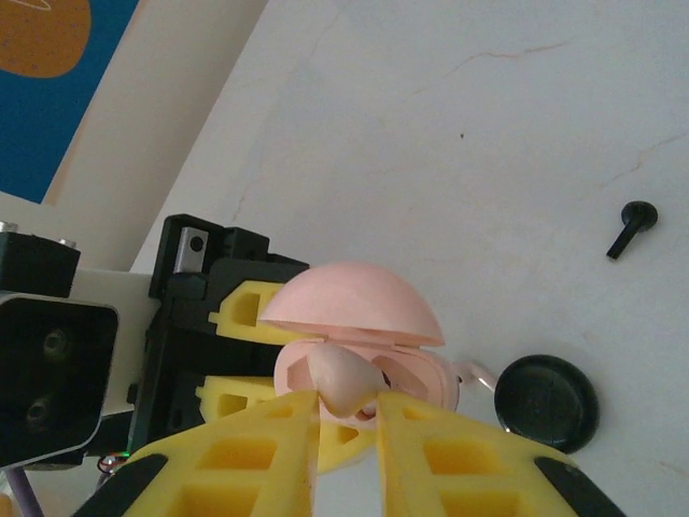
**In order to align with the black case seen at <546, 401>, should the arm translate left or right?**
right

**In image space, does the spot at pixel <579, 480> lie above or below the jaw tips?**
below

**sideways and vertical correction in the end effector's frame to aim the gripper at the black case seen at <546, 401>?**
right 9.8cm, down 8.3cm

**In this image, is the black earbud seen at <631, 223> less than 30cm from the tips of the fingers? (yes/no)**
yes

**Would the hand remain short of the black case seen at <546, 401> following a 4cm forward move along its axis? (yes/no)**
yes

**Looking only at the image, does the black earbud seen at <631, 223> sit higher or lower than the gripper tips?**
higher

